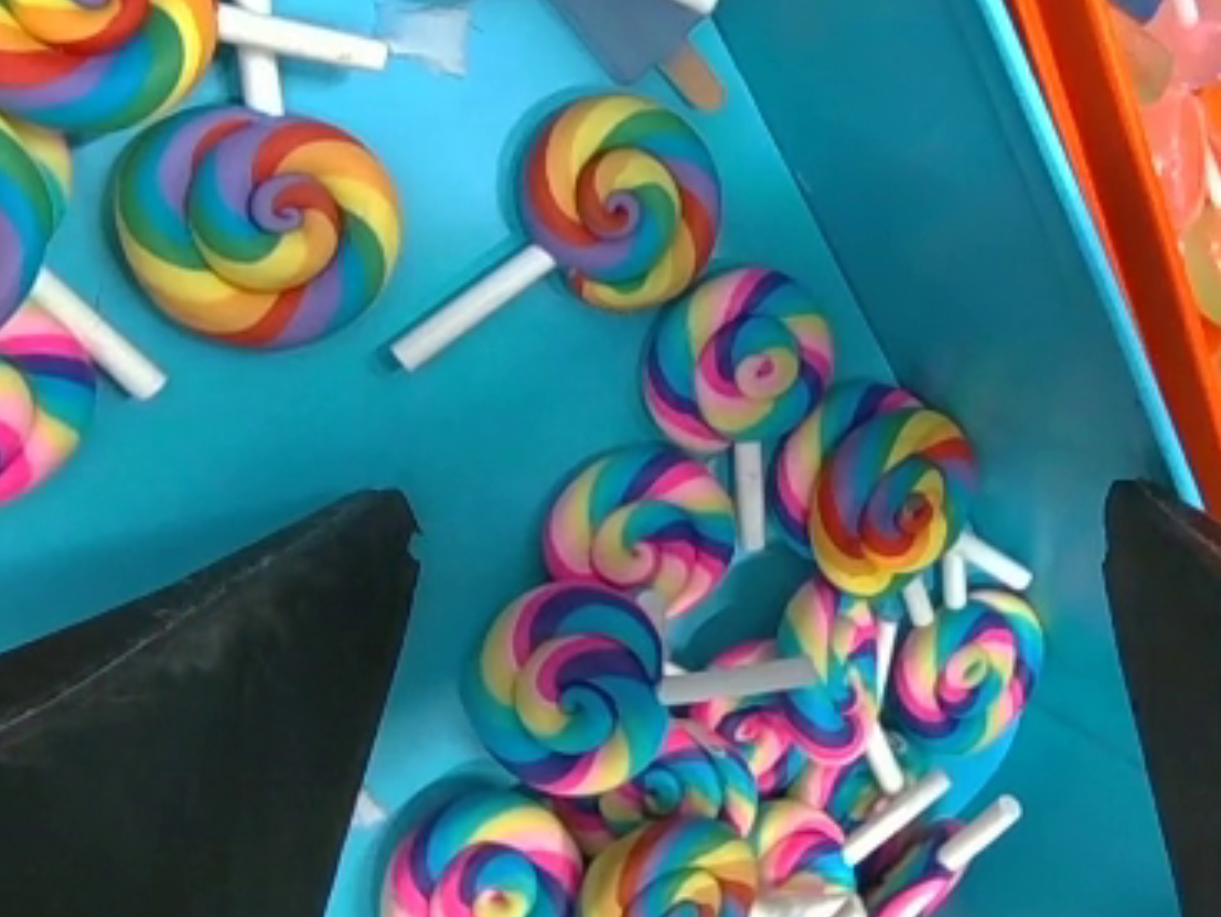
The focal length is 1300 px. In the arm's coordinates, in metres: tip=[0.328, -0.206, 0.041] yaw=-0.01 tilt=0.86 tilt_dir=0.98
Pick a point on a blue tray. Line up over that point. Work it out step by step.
Blue tray: at (895, 170)
Where the gripper would land: (673, 478)
Error right in the image: about 0.015 m
Error up in the image: about 0.039 m
Image right, in the arm's axes = (cos(yaw), sin(yaw)) = (cos(-0.01), sin(-0.01)) = (1.000, -0.010)
Image up, in the arm's axes = (-sin(yaw), cos(yaw)) = (0.010, 1.000)
Move = error right * image right + error up * image up = 0.015 * (1.000, -0.010) + 0.039 * (0.010, 1.000) = (0.015, 0.039) m
Goal = tip + move = (0.328, -0.206) + (0.015, 0.039) = (0.343, -0.167) m
Distance to move = sqrt(0.015^2 + 0.039^2) = 0.042 m
Already lined up (within 0.02 m)? 0.042 >= 0.02, so no
